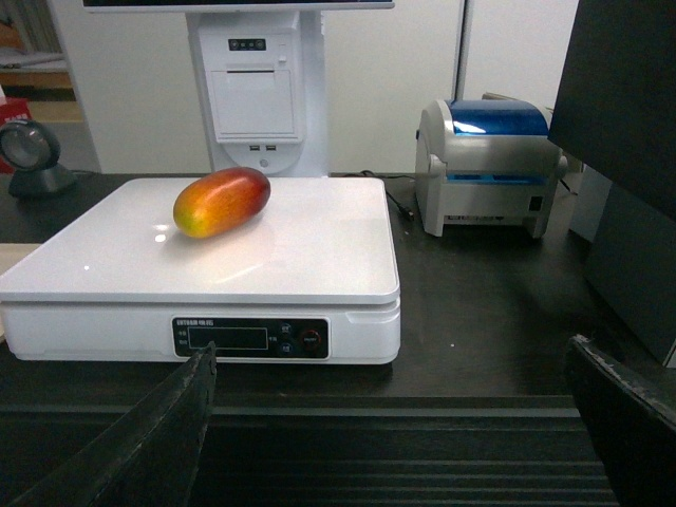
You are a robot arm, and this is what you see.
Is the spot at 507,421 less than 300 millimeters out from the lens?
No

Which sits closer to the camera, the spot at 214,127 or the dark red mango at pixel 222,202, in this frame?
dark red mango at pixel 222,202

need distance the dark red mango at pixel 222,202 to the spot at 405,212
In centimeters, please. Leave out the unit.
35.7

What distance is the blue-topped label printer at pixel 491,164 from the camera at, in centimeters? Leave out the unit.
57.1

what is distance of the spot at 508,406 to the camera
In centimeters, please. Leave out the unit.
37.5

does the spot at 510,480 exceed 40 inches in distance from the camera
No

